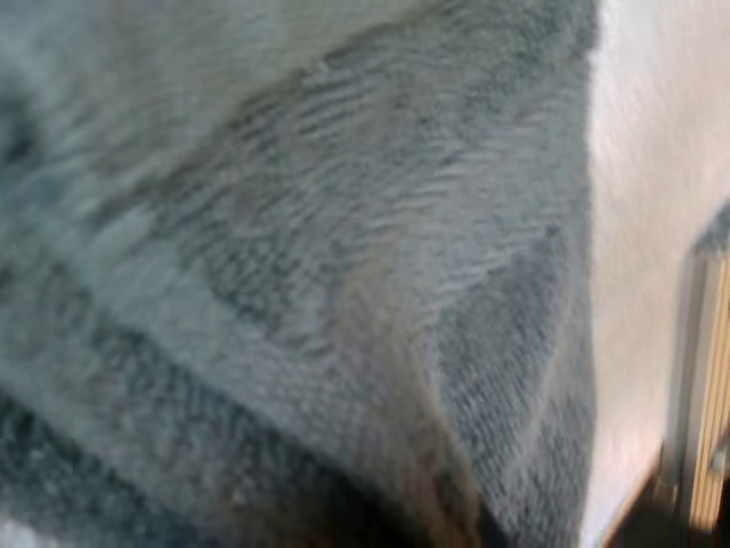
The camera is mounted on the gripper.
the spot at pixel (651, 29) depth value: 203 millimeters
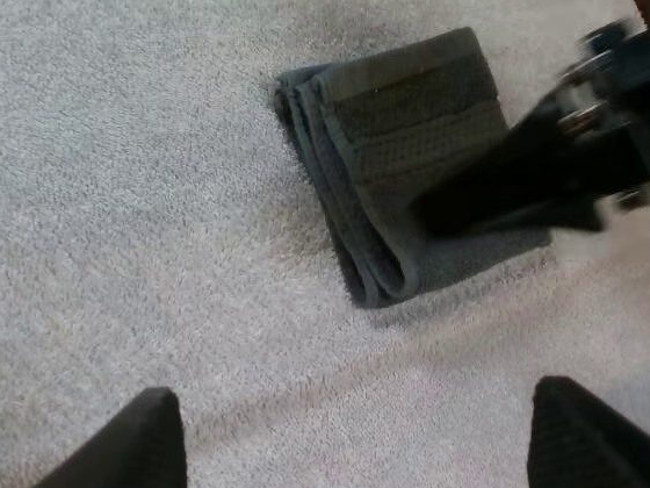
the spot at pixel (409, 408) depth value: 376 millimeters
